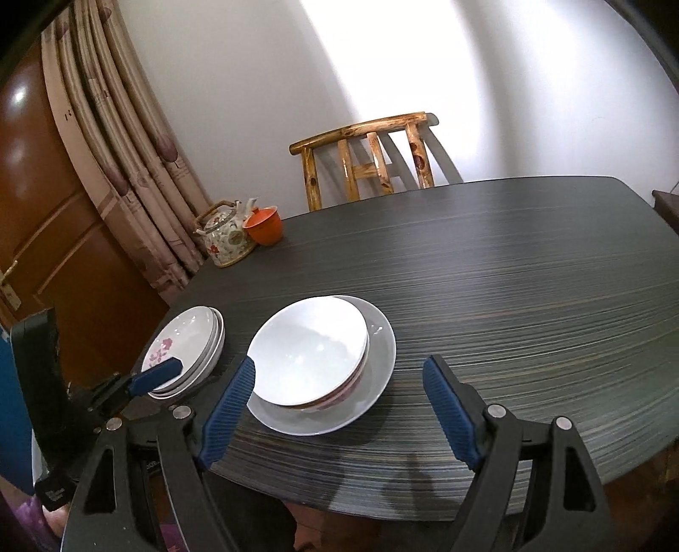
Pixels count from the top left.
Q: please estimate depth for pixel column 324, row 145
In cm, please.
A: 68.9 cm
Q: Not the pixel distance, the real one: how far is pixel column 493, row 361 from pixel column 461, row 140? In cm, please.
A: 61.8 cm
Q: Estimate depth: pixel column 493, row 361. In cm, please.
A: 22.1 cm
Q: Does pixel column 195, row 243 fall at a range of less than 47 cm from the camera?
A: Nope
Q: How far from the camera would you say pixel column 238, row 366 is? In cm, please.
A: 10.0 cm
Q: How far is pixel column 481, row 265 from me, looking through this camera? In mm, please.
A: 320 mm
